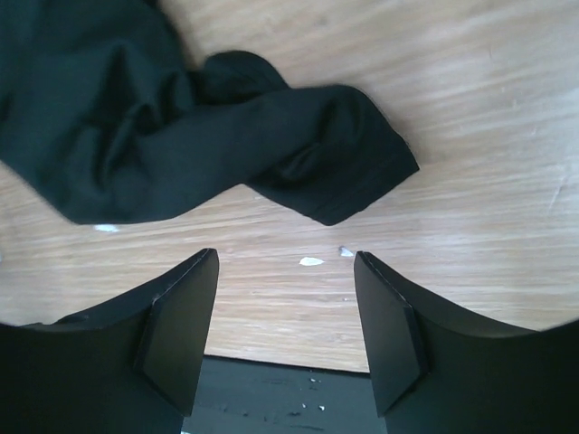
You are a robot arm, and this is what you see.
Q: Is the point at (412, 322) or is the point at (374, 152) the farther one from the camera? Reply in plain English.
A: the point at (374, 152)
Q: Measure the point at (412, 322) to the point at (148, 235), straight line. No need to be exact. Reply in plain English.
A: That's roughly 30 cm.
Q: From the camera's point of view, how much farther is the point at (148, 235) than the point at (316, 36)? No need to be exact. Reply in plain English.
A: Roughly 12 cm.
